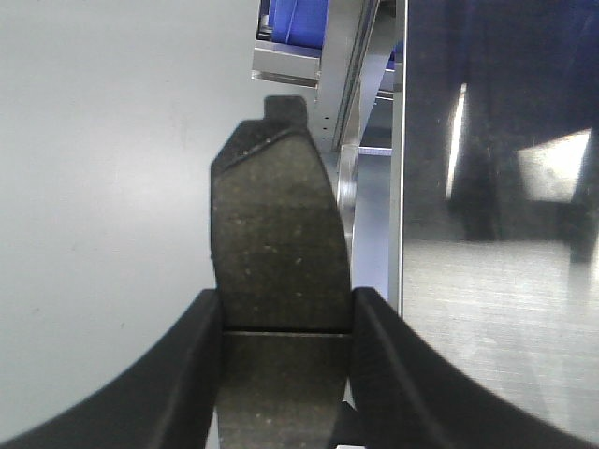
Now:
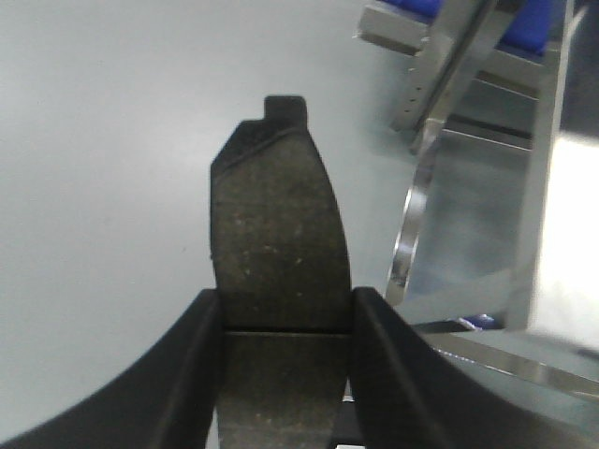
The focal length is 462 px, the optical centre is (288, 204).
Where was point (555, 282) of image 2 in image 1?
hidden
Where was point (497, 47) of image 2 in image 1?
[393, 64]
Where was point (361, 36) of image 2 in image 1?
[259, 76]
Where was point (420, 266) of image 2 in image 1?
hidden
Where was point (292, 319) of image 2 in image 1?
moved
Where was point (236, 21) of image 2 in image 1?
[137, 72]
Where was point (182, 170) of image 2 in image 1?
[109, 240]
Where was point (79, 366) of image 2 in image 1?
out of view
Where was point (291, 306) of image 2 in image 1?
moved
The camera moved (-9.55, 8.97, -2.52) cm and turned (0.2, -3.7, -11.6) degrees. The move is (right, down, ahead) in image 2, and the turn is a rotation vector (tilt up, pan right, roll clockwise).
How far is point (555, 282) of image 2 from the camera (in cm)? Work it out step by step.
Match in image 1: hidden, so can't triangulate
Depth ≈ 31.7 cm
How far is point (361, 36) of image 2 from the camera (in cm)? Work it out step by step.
Match in image 1: (259, 76)
Lens distortion: small
Without the rotation = (259, 76) rotated by (-0.2, 3.7, 11.6) degrees = (315, 78)
Parallax in x = 315 - 361 = -46 px
Pixels from centre = 315 - 288 = 27 px
Depth = (focal length × move right - pixels from centre × move ahead) / parallax = (462 × (-9.55) - 27 × (-2.52)) / (-46) = (-4412.1 - (-68.04)) / (-46) = -4344.06 / (-46) = 94.4 cm
